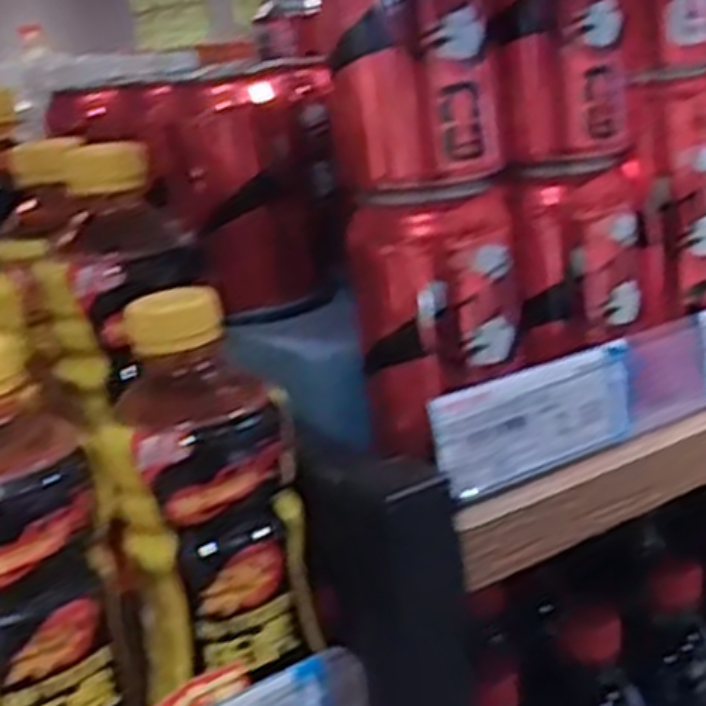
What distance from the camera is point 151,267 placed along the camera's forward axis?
1.445 feet

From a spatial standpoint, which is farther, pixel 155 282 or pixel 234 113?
pixel 234 113

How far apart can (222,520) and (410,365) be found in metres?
0.094

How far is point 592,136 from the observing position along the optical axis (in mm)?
447

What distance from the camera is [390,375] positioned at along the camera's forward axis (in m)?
0.451

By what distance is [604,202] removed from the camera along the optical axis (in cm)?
45.6

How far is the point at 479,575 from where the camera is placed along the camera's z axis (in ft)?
1.371

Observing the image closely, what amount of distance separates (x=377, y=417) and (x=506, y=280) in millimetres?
75

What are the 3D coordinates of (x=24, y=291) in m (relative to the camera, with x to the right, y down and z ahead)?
(-0.122, -0.023, 0.436)

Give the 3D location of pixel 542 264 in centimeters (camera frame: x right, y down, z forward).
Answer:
(7.7, -3.6, 46.3)

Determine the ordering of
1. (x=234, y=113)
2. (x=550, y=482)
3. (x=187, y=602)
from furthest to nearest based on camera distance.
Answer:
(x=234, y=113), (x=550, y=482), (x=187, y=602)

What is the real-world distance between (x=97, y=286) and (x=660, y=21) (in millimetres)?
256

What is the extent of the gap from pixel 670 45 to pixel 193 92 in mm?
214

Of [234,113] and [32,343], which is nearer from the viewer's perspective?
[32,343]

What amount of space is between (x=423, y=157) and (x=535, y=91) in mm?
61

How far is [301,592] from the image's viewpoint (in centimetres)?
42.6

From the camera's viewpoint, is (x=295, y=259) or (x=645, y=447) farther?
(x=295, y=259)

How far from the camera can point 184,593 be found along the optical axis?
404 millimetres

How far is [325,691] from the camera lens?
415 millimetres

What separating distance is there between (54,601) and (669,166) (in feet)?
0.991

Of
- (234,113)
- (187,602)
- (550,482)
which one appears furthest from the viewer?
(234,113)

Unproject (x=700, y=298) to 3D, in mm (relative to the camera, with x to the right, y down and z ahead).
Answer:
(153, -24, 498)

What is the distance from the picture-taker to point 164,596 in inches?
16.02
